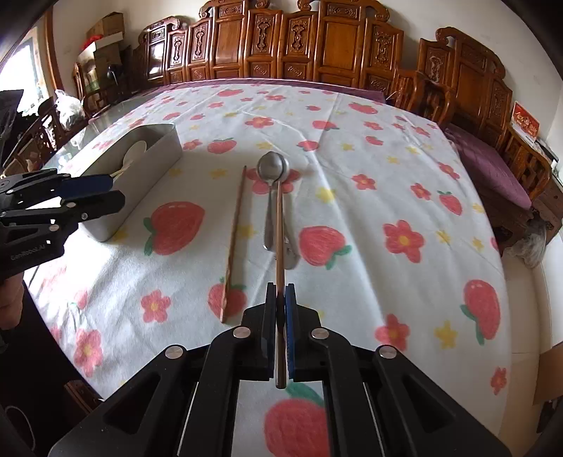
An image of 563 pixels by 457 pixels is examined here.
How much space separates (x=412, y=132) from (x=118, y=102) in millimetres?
1971

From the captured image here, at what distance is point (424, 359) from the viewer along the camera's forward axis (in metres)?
0.139

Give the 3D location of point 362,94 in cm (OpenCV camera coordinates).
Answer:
(41.6, -71.7, 86.0)

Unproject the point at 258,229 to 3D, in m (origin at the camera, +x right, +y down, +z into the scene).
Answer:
(-0.022, -0.008, 0.224)

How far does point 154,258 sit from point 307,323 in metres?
0.186

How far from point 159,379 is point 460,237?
0.332 metres

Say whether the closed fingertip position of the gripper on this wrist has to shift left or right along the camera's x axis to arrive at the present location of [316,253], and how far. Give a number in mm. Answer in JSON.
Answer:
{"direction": "right", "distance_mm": 34}

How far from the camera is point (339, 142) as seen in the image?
0.336m

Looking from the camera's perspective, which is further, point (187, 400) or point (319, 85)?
point (319, 85)

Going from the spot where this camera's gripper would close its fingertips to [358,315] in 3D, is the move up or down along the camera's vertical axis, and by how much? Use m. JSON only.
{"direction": "down", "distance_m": 0.031}

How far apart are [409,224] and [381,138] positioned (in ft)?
0.728

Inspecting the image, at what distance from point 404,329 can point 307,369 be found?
0.143 m

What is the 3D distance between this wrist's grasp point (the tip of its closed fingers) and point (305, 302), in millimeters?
56

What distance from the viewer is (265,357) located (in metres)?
0.070

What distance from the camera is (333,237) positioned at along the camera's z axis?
218mm

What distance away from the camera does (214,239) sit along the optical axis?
0.711ft

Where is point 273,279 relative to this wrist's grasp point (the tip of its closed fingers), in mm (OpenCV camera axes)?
(-7, 1, 62)

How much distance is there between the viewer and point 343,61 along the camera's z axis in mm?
869

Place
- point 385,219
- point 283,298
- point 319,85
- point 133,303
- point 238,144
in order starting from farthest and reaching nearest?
point 319,85
point 238,144
point 385,219
point 133,303
point 283,298

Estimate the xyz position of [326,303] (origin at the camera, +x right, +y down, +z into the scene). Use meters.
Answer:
(0.040, 0.057, 0.177)

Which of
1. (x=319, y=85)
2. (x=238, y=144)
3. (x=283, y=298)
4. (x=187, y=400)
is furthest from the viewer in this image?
(x=319, y=85)

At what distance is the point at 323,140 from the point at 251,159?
131 mm

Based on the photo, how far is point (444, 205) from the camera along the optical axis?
25.2 centimetres

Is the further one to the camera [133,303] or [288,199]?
[288,199]

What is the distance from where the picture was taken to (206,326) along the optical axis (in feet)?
0.539

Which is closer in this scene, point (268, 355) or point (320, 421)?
point (268, 355)

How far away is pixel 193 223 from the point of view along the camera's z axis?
0.229m
